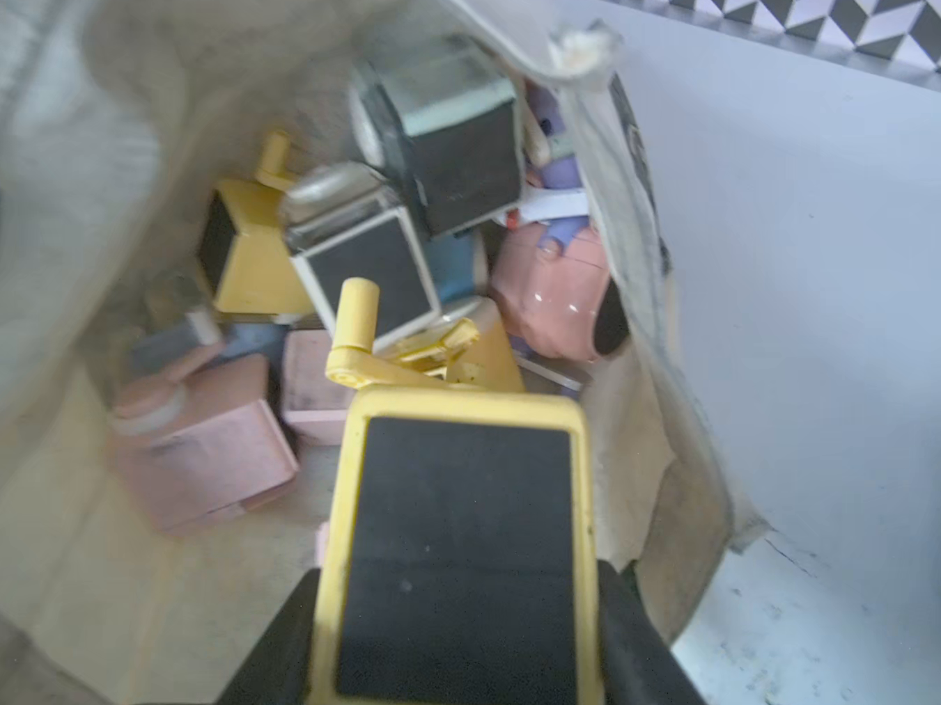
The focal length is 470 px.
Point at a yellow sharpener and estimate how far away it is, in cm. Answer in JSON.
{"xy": [458, 561], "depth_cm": 7.4}
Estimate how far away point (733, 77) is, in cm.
34.2
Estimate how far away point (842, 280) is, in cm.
26.5
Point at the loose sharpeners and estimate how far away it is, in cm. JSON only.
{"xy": [206, 461], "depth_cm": 23.2}
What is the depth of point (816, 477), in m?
0.23
